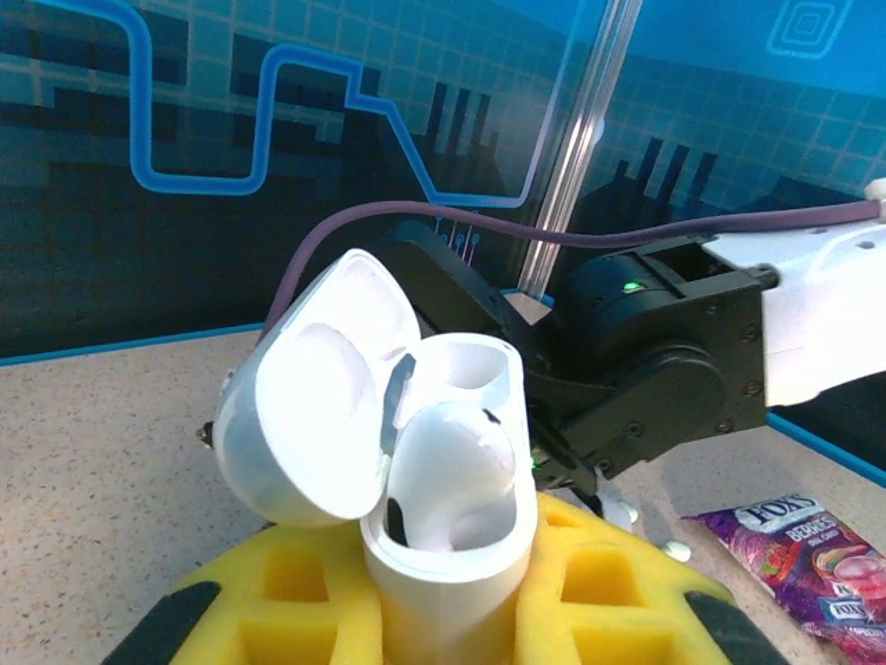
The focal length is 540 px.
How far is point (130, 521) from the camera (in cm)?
34.1
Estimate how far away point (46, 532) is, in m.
0.319
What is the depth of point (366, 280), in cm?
9.6
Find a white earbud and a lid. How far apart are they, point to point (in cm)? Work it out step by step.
White earbud: pixel (453, 463), depth ≈ 6.2 cm
Lid: pixel (346, 333), depth ≈ 8.1 cm
Offset in the image plane ≈ 2.2 cm
Depth offset = 8.1 - 6.2 = 1.9 cm
Total distance = √(offset in the image plane² + depth offset²) = √(2.2² + 1.9²) = 2.9 cm
